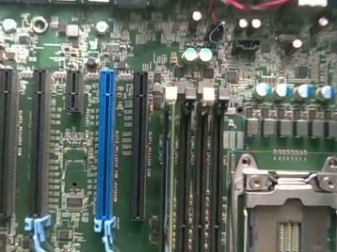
Q: What distance is the point at (x=334, y=10) from the camera at, in inches?
A: 9.7
Q: How much distance lies between the socket at pixel (x=290, y=232) and the point at (x=243, y=195), point to point, in inches?
A: 1.5
Q: How much distance separates the camera from the point at (x=224, y=161), in inches?
A: 9.2
Q: distance camera the socket at pixel (x=290, y=232)
(Unit: inches)
A: 9.1
